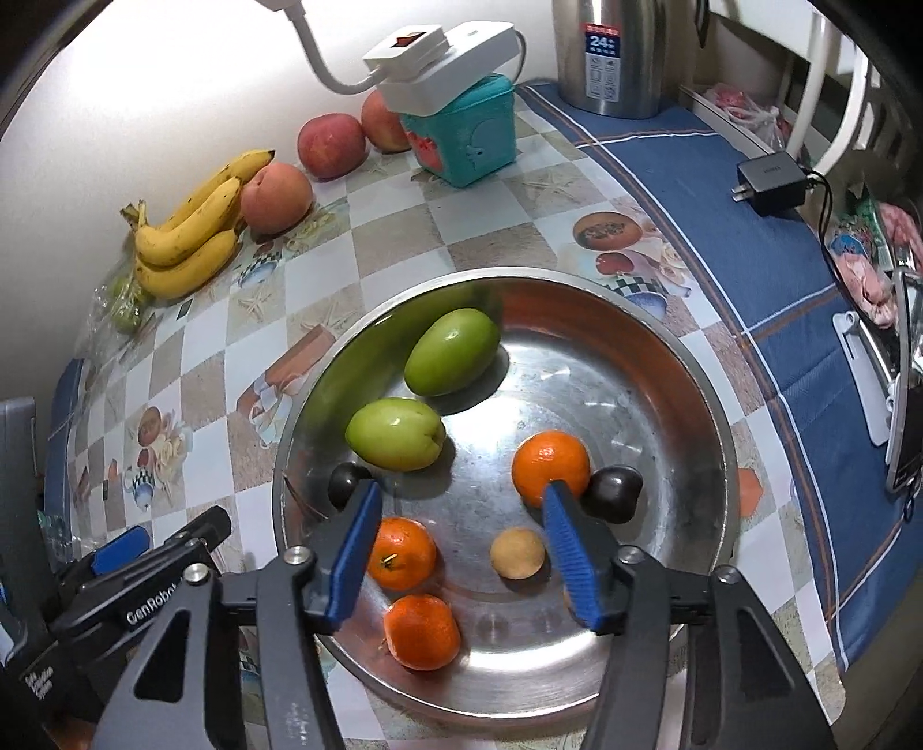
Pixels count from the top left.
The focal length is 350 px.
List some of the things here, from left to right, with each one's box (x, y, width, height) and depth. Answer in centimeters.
1. yellow banana: [135, 230, 102, 69], 28.0 cm
2. yellow banana: [157, 149, 118, 82], 26.2 cm
3. red apple: [241, 162, 72, 73], 25.2 cm
4. metal bowl: [273, 268, 465, 460], 19.2 cm
5. red apple: [297, 113, 70, 67], 26.7 cm
6. black round fruit: [328, 462, 44, 48], 17.9 cm
7. green fruit: [346, 397, 100, 74], 16.5 cm
8. red apple: [361, 89, 49, 64], 26.6 cm
9. teal plastic box: [400, 74, 116, 113], 21.6 cm
10. green fruit: [404, 308, 96, 89], 17.6 cm
11. small brown ball: [490, 527, 56, 53], 14.8 cm
12. black round fruit: [581, 466, 62, 58], 14.7 cm

